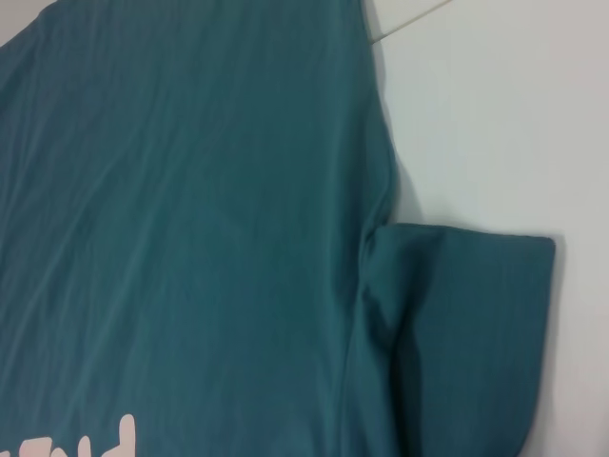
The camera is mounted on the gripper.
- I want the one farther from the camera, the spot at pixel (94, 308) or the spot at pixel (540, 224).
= spot at pixel (94, 308)
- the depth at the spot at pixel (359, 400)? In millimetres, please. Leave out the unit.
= 239
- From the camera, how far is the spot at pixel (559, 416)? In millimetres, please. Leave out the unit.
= 207
